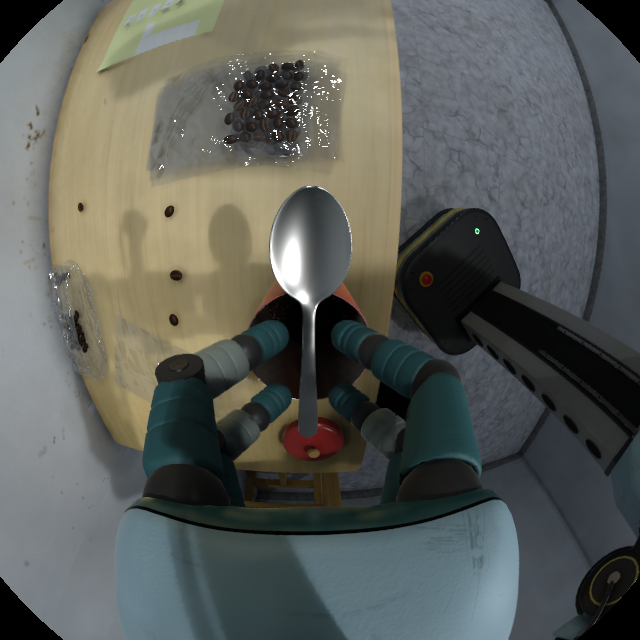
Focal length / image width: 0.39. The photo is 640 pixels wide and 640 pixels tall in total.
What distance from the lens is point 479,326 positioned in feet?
2.118

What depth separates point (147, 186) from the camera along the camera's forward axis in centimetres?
17.6

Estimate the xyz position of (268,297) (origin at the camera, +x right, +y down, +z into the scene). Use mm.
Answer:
(-30, -13, 141)

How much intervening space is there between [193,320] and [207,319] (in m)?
0.016

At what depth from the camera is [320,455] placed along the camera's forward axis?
0.286m

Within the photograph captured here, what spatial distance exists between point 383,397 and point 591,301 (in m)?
1.719

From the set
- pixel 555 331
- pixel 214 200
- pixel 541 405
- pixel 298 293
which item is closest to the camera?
pixel 298 293

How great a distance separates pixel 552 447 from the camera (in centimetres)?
118.7

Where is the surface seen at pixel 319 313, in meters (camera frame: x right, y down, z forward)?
(0.000, -0.006, 0.220)

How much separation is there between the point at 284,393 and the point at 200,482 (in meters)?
0.088

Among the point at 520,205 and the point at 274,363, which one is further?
the point at 520,205

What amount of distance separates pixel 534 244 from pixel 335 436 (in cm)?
135.3

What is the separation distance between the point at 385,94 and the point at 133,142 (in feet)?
0.834

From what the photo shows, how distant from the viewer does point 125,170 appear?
165mm

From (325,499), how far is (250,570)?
2.012 feet

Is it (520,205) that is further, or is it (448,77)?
(520,205)

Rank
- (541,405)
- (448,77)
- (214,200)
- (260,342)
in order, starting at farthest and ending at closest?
(541,405), (448,77), (214,200), (260,342)

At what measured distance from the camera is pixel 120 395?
265 millimetres

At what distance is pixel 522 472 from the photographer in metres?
1.354

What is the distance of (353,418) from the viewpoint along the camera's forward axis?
4.41 inches

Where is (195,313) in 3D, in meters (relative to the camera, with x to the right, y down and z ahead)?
(-0.125, -0.007, 0.227)

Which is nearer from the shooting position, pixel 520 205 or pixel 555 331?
pixel 555 331

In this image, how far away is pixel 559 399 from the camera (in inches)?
12.42
